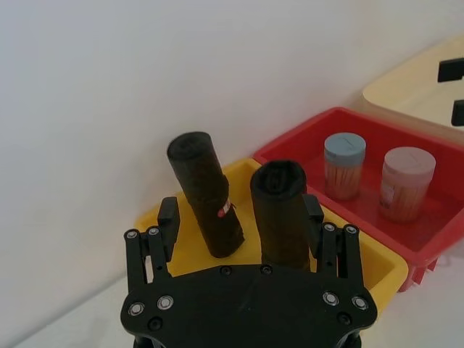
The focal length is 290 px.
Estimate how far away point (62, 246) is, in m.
0.30
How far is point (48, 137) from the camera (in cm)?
25.8
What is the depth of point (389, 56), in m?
0.50
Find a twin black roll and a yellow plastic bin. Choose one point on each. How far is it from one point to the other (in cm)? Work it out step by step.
Twin black roll: at (192, 156), depth ≈ 25.5 cm
Yellow plastic bin: at (384, 267), depth ≈ 24.2 cm
Offset in the image plane ≈ 19.2 cm
Depth offset = 25.5 − 24.2 = 1.3 cm
Total distance = √(offset in the image plane² + depth offset²) = √(19.2² + 1.3²) = 19.2 cm
